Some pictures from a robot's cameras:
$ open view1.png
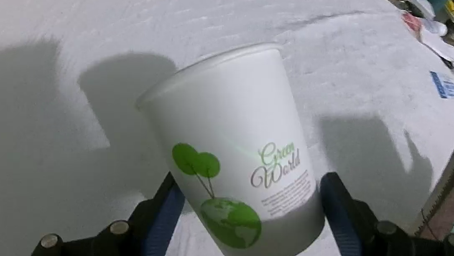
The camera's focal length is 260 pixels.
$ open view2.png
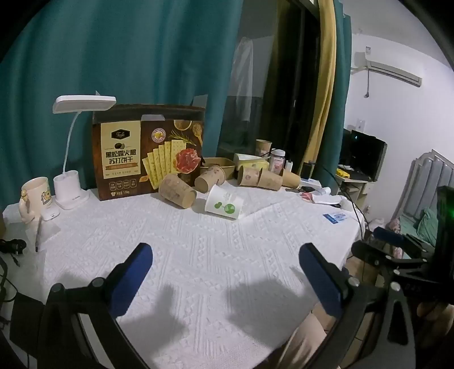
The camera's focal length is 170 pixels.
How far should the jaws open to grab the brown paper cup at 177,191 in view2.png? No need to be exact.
About 6 cm.
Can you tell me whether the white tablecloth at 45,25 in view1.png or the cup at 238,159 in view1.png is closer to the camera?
The cup.
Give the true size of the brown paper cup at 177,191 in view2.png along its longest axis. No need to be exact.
About 10 cm.
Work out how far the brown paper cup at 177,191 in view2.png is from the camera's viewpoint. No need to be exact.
About 43 cm.
